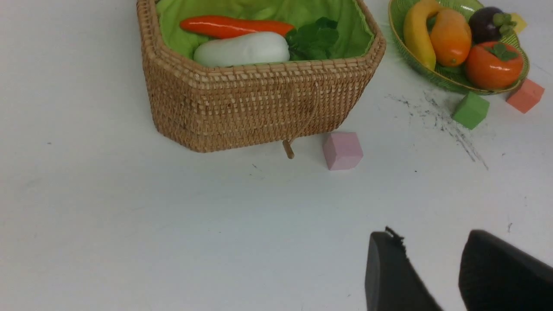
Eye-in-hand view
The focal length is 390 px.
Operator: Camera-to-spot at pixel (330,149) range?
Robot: ~48.9 centimetres
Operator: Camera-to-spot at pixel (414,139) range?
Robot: ~57.2 centimetres
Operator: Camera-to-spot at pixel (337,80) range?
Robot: ~42.8 centimetres
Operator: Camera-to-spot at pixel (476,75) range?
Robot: ~61.6 centimetres
